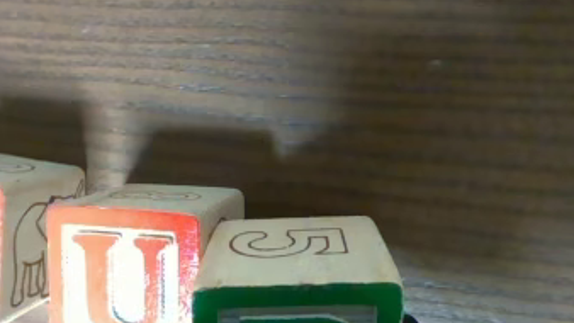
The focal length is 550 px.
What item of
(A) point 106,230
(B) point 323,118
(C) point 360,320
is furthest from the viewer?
(B) point 323,118

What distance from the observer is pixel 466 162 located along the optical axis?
115mm

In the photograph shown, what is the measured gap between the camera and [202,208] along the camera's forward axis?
0.10 m

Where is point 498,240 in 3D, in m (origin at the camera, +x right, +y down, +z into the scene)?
(0.044, 0.017, 0.115)

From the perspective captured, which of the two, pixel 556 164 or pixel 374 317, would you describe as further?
pixel 556 164

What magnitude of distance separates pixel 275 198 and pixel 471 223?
4.2 centimetres

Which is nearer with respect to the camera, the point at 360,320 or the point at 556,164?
the point at 360,320

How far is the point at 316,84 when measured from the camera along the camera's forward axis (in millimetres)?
119

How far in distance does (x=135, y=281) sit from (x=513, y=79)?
8.4cm

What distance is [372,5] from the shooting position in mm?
116

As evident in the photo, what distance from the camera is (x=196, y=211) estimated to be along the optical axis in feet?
0.33

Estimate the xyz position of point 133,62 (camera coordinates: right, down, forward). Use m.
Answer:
(-0.035, -0.023, 0.127)

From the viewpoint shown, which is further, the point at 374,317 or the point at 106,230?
the point at 106,230

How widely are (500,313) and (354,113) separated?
0.173 feet

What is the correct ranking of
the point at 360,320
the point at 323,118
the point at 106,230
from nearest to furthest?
the point at 360,320
the point at 106,230
the point at 323,118

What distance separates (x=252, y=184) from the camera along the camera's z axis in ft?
0.41

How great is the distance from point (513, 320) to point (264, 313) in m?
0.07

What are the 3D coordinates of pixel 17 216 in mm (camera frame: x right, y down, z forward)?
(-53, 11, 108)

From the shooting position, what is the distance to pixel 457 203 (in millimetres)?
116

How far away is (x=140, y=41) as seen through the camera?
126 millimetres

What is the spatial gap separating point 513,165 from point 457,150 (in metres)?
0.01

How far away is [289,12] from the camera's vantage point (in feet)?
0.39
